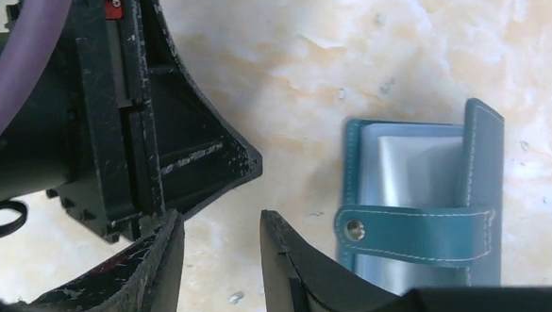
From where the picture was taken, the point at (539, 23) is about 0.237 meters away.
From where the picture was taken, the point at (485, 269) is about 0.182 meters away.
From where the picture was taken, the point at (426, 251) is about 0.172 meters away.
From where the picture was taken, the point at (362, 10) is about 0.238 meters away.
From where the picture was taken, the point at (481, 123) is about 0.196 meters away.
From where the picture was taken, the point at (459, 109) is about 0.234 meters away.
